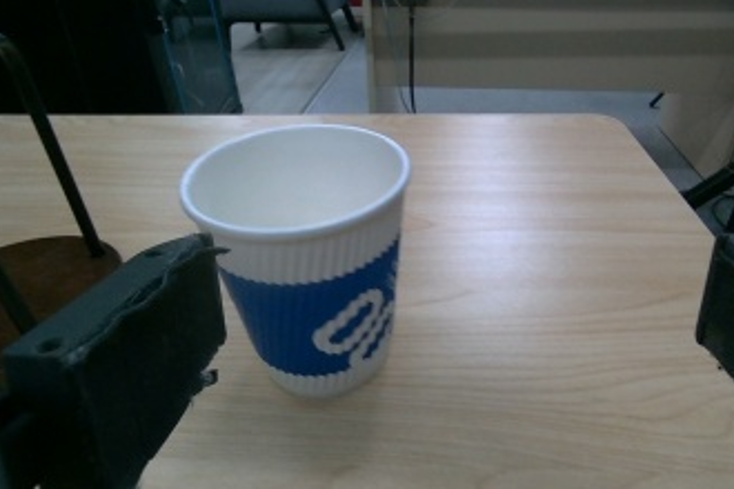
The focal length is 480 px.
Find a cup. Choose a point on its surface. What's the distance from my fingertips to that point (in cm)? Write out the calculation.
Where the fingertips would meet: at (457, 258), depth ~ 11.2 cm
Cup: at (294, 192), depth ~ 20.7 cm
Forward = object depth - fingertip depth = 20.7 - 11.2 = 9.5 cm
Right of the fingertips ~ -6.2 cm
Down from the fingertips ~ -2.2 cm
Total distance = sqrt(forward**2 + right**2 + down**2) = sqrt(9.5**2 + (-6.2)**2 + (-2.2)**2) = 11.6 cm
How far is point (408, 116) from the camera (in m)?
0.45
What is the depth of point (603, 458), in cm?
17.7
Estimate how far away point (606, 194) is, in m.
0.33
